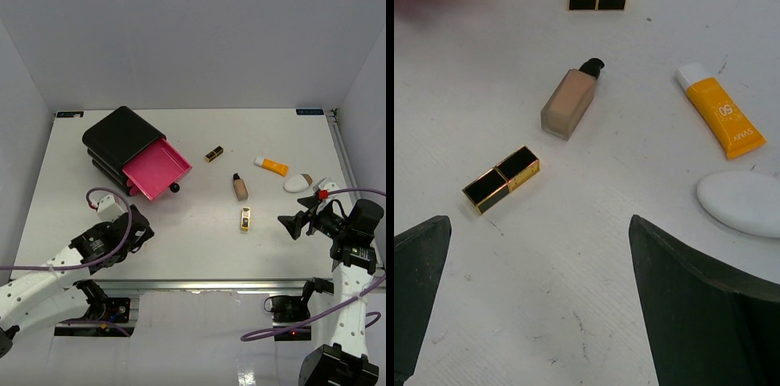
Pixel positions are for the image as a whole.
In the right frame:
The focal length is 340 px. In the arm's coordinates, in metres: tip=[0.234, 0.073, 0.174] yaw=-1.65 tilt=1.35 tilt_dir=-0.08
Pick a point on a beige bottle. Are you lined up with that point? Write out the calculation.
Beige bottle: pixel (569, 103)
Where the gripper would land, going straight down: (544, 290)
Error right in the image ≈ 0.023 m
Error up in the image ≈ 0.175 m
Image right, in the arm's axes = (cos(yaw), sin(yaw)) = (cos(-1.65), sin(-1.65)) = (-0.079, -0.997)
Image up, in the arm's axes = (-sin(yaw), cos(yaw)) = (0.997, -0.079)
Move = error right * image right + error up * image up = 0.023 * (-0.079, -0.997) + 0.175 * (0.997, -0.079) = (0.173, -0.037) m
Goal = tip + move = (0.234, 0.073) + (0.173, -0.037) = (0.407, 0.036) m
Distance to move = sqrt(0.173^2 + (-0.037)^2) = 0.177 m
Lined up (within 0.02 m)? 0.177 >= 0.02, so no
